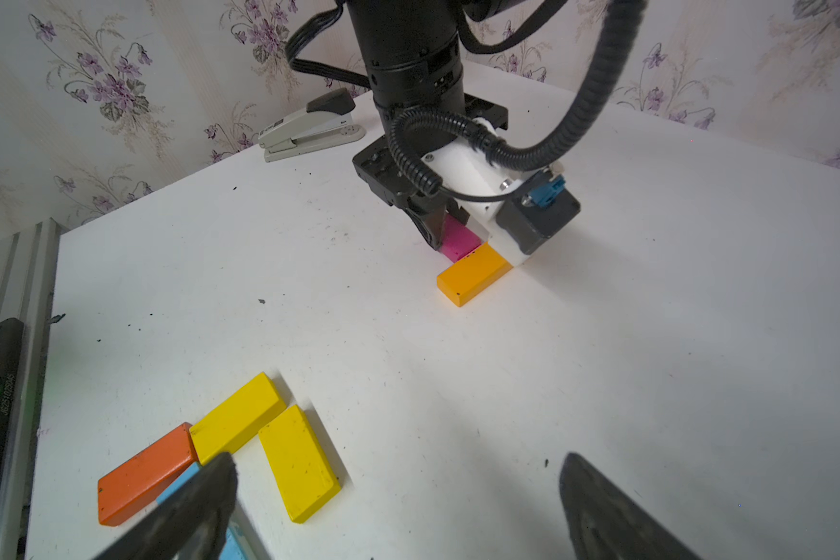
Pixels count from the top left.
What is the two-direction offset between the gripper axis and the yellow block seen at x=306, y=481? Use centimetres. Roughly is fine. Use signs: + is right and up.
[-5, -10]

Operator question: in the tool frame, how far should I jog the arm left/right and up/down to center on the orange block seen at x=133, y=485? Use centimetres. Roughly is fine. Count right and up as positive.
[-17, -12]

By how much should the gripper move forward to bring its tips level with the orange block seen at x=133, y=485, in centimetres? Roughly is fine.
7

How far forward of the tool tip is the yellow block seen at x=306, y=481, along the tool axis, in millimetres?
63

